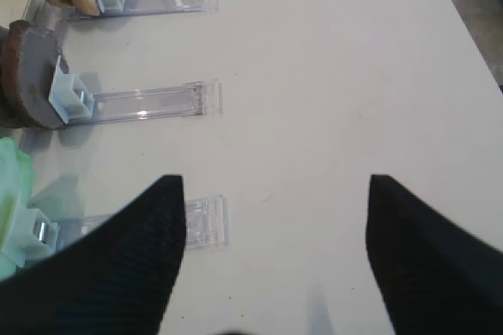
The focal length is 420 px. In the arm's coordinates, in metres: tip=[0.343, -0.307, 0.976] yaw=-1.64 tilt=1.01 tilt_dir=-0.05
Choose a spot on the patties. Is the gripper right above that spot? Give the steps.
Patties: pixel (26, 86)
Going straight down, the gripper lands at: (282, 329)
Error right in the image ≈ -0.192 m
Error up in the image ≈ 0.156 m
Image right, in the arm's axes = (cos(yaw), sin(yaw)) = (cos(-1.64), sin(-1.64)) = (-0.069, -0.998)
Image up, in the arm's axes = (-sin(yaw), cos(yaw)) = (0.998, -0.069)
Move = error right * image right + error up * image up = -0.192 * (-0.069, -0.998) + 0.156 * (0.998, -0.069) = (0.169, 0.181) m
Goal = tip + move = (0.343, -0.307) + (0.169, 0.181) = (0.512, -0.126) m
Length of the move = sqrt(0.169^2 + 0.181^2) = 0.248 m
Lined up (within 0.02 m)? 0.248 >= 0.02, so no
